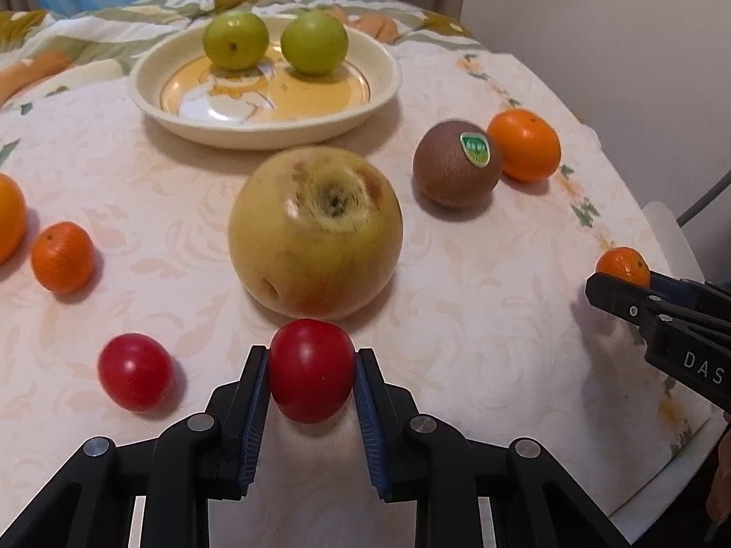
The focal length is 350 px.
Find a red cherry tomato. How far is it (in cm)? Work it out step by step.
Pixel: (311, 370)
Endpoints: (268, 371), (355, 371)
Span in pixels = 355 - 268 = 87 px
Actual span ≈ 2.7 cm
Depth = focal length · actual span / span in pixels = 350 · 2.7 / 87 = 10.9 cm
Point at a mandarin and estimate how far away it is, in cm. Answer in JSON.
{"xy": [525, 145], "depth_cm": 19.3}
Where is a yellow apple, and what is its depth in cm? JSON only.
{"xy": [316, 230], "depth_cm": 11.5}
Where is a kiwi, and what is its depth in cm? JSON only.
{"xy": [457, 163], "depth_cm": 17.1}
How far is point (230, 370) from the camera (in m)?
0.141
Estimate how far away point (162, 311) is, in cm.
15.2
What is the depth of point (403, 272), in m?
0.172
